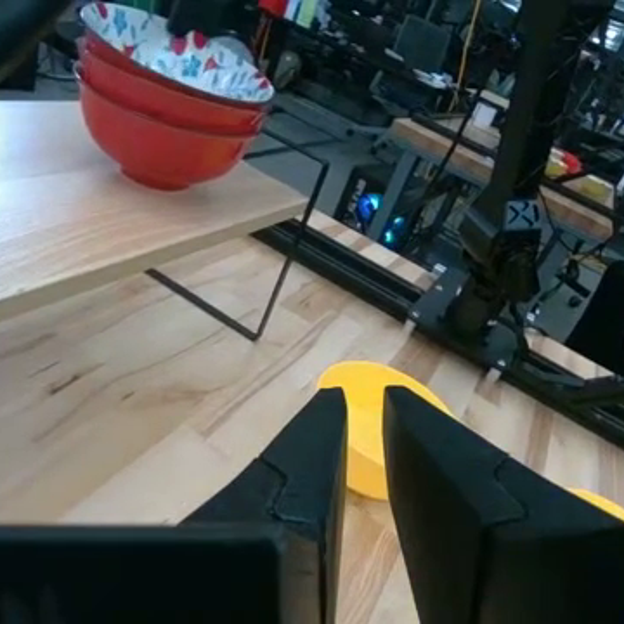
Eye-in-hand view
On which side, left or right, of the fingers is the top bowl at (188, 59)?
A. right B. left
B
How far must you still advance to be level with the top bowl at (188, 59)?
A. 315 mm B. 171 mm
A
